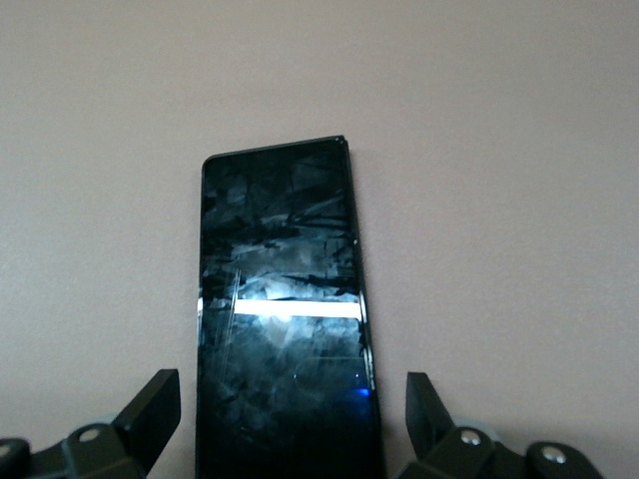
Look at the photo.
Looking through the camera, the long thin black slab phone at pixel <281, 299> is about 163 millimeters away.
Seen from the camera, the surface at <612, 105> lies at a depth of 184 millimeters.
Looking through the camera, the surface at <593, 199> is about 172 millimeters away.
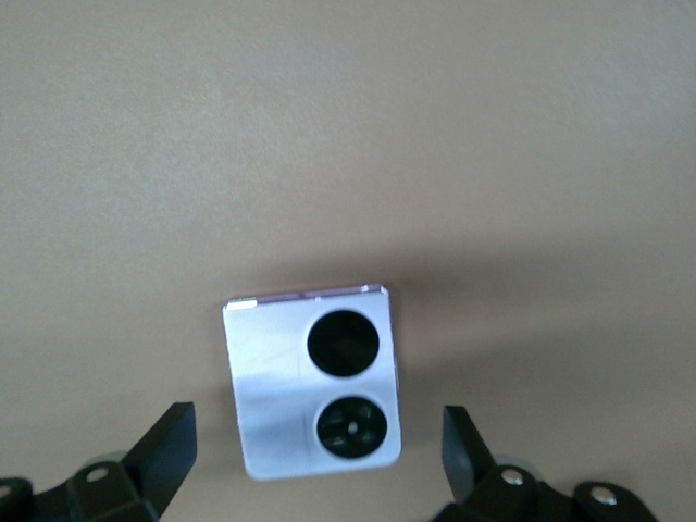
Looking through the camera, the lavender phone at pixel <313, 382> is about 187 millimeters away.
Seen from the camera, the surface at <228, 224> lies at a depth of 196 millimeters.
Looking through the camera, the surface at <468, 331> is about 207 millimeters away.
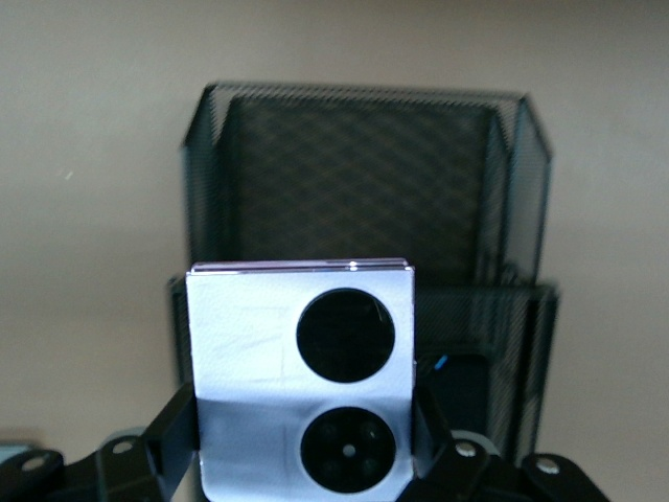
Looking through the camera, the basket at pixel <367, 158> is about 385 millimeters away.
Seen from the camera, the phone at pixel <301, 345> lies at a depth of 137 millimeters.
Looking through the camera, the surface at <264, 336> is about 137 millimeters away.
